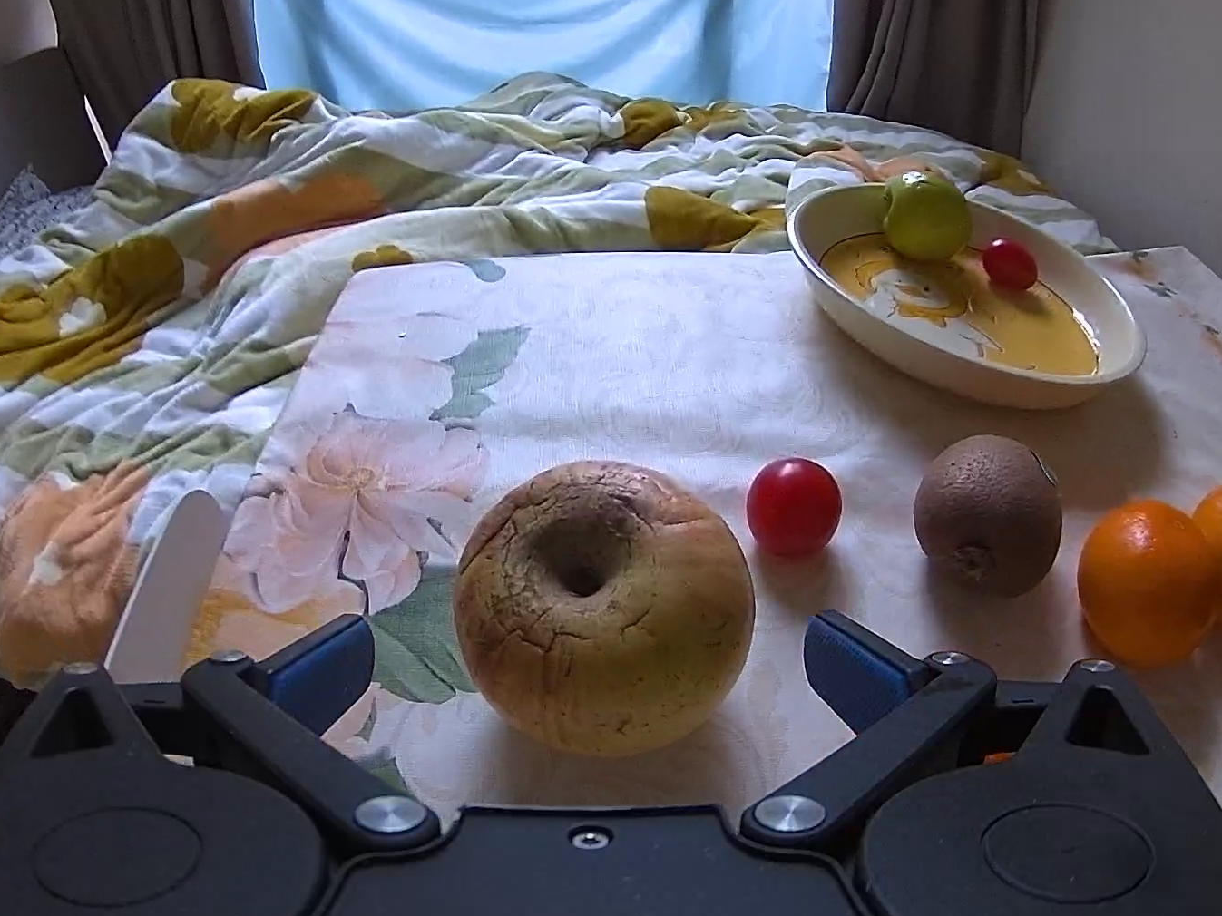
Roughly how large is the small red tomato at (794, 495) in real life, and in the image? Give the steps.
Real size ≈ 3.0 cm
Edges: (794, 458), (794, 557)
Size in pixels = 557 - 458 = 99 px
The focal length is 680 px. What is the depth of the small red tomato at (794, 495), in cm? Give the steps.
Depth = focal length · real size / size in pixels = 680 · 3.0 / 99 = 20.6 cm
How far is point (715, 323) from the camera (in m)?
0.303
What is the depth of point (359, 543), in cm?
21.6
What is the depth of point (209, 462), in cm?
50.4
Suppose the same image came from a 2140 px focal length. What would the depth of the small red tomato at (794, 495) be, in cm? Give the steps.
Depth = focal length · real size / size in pixels = 2140 · 3.0 / 99 = 64.8 cm
